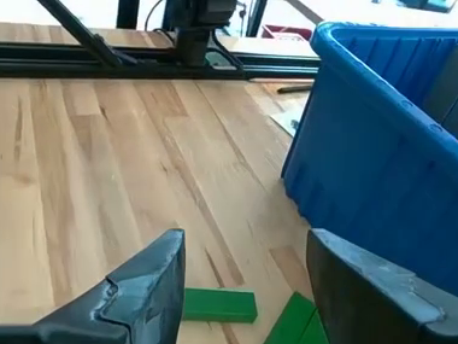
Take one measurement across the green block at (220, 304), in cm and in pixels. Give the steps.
Physical span ≈ 2.9 cm
Edges: (220, 321), (221, 289)
Span in pixels = √((221 − 220)² + (321 − 289)²) = 32 px
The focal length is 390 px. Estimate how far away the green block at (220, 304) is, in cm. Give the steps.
Depth = focal length × physical span ÷ span in pixels = 390 × 2.9 ÷ 32 = 35.3 cm
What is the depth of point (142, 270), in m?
0.077
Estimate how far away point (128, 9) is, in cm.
138.5
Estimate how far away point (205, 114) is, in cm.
59.9
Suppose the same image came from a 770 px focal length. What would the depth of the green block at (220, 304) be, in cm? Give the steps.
Depth = focal length × physical span ÷ span in pixels = 770 × 2.9 ÷ 32 = 69.8 cm
